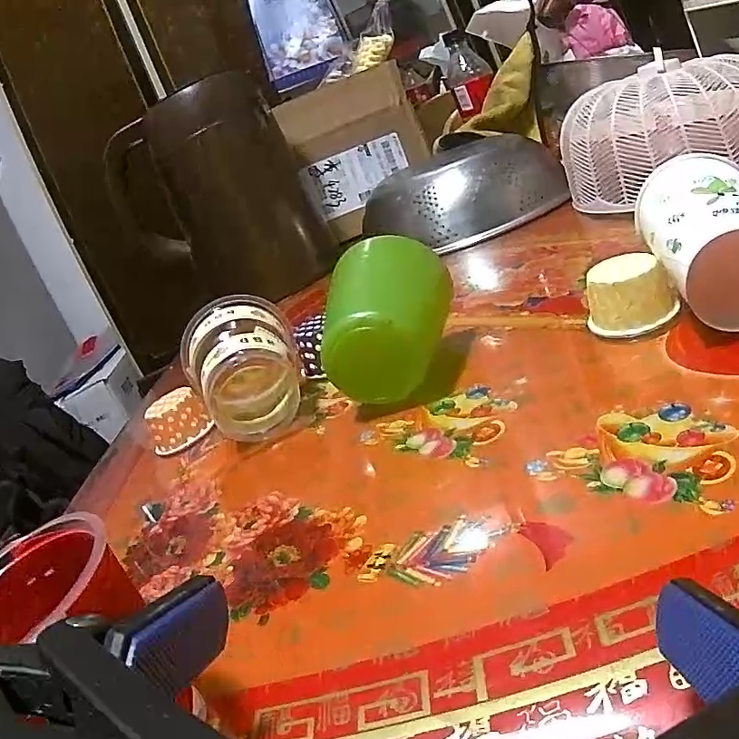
hey, quick one: if someone slid the metal bowl seen at (x=474, y=192) over to the green cup seen at (x=388, y=302), would it be getting closer to the camera or farther from it?
a: closer b: farther
a
which direction does the brown jug need to be dragged to reach the green cup seen at (x=388, y=302), right or left?
a: right b: left
a
Against the metal bowl seen at (x=474, y=192), is the white paper cup seen at (x=701, y=217) farther from or nearer to the camera? Choose farther or closer.
a: farther b: closer
b
If a person carried the white paper cup seen at (x=701, y=217) to the brown jug, would they be moving it farther from the camera or closer to the camera?
a: farther b: closer
a
Is the green cup seen at (x=388, y=302) too wide to be grasped by fingers that can open only to 3 inches?
a: Yes b: No
b
Which way, left or right, should the white paper cup seen at (x=701, y=217) be dragged across the image to reach the brown jug?
a: right b: left
b
